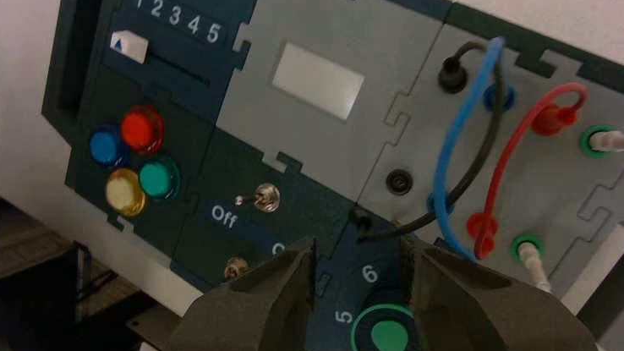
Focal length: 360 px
For a 30 millimetres opening, is the vacant black socket narrow enough?
(A) Yes (B) No

(A) Yes

I want to know how far the vacant black socket is from the camera.
(A) 188 millimetres (B) 84 millimetres (C) 126 millimetres

(A) 188 millimetres

